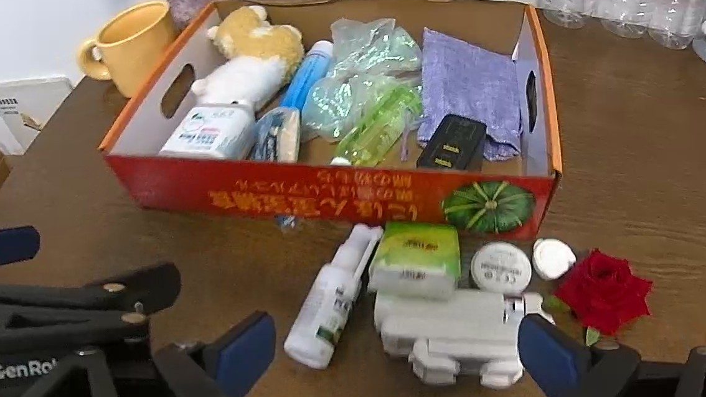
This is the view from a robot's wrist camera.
Operator: Hey, how wide's the spray bottle at 329,303?
Options: 2.8 cm | 5.2 cm
Robot: 2.8 cm
Operator: How long would a straight line from the orange cardboard box at 335,191 to the spray bottle at 329,303 be?
Options: 15.7 cm | 7.3 cm | 33.8 cm | 72.6 cm
Robot: 7.3 cm
